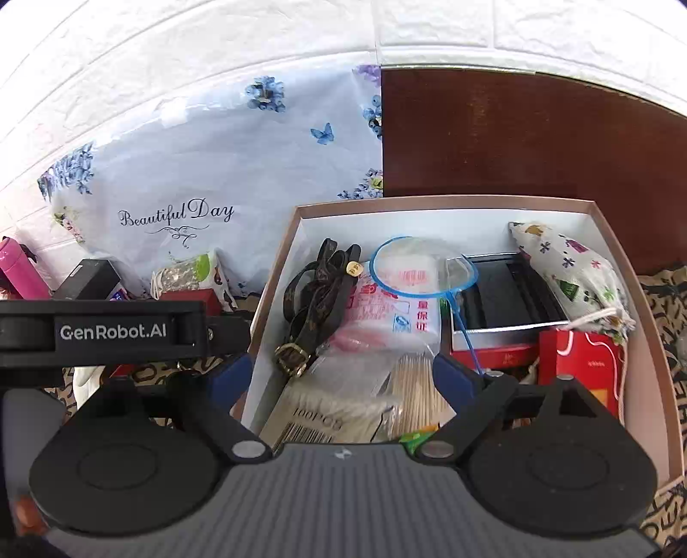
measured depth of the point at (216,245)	35.4cm.
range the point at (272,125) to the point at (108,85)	20.5cm.
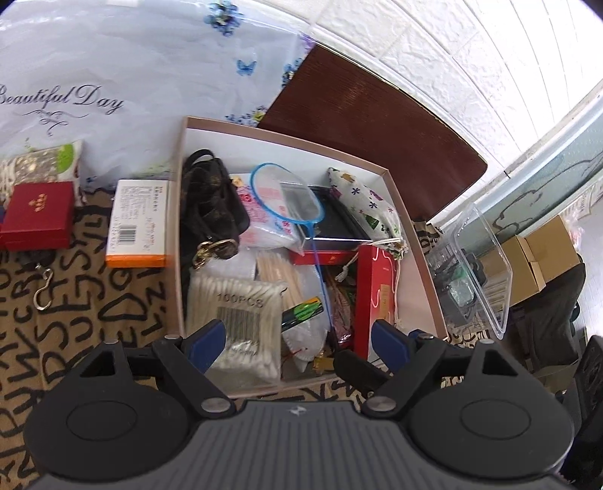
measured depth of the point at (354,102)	29.4cm.
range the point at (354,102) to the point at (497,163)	53.0cm.
